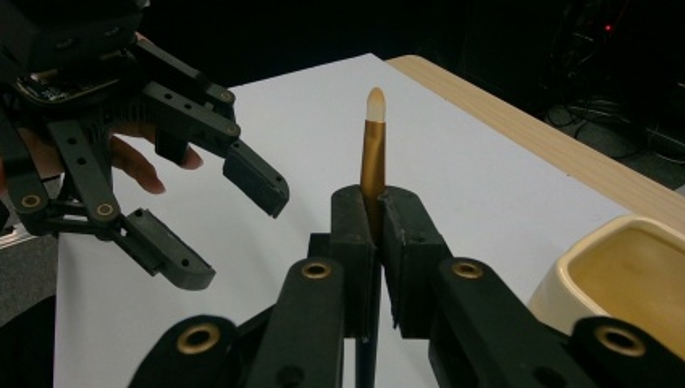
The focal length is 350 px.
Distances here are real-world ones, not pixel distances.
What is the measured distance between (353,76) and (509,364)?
1.873 ft

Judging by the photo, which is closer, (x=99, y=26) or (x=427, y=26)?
(x=99, y=26)

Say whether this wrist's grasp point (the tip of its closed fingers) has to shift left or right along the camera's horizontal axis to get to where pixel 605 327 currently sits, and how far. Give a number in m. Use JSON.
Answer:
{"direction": "right", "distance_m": 0.034}

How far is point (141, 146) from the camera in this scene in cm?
44.8

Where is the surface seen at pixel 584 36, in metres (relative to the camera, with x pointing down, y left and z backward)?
(-0.741, -1.144, -1.646)

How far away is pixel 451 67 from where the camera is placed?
160.7 cm

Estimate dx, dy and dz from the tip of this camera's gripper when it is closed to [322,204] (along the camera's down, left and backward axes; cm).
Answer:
(0.5, 2.9, -25.1)

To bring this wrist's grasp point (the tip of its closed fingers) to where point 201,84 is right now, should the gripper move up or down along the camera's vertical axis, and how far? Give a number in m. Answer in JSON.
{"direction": "up", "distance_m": 0.064}

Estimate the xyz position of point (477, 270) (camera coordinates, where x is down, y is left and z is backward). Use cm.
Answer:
(1.5, -2.6, -6.8)

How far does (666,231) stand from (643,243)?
1.3 cm

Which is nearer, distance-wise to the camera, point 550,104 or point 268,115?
point 268,115

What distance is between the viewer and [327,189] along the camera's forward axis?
0.380m

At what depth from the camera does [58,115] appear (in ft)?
0.484

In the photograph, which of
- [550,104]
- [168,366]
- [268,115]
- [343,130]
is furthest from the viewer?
[550,104]

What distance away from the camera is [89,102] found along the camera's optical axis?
156 millimetres

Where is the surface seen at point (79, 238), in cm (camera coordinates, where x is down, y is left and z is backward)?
(4.4, 25.4, -33.8)

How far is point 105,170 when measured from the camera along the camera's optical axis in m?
0.187

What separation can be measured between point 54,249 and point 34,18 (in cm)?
137.0

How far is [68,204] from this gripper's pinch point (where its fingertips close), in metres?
0.115

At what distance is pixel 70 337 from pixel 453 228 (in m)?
0.331

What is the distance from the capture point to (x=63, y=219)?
133 mm

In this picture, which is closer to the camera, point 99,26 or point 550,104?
point 99,26

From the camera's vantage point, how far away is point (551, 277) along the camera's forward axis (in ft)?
0.578

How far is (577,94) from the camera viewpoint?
1.729 meters

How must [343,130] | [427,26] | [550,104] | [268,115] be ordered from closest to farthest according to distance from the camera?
[343,130]
[268,115]
[427,26]
[550,104]

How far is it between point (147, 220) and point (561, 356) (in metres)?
0.139

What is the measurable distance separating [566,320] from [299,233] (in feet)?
0.738
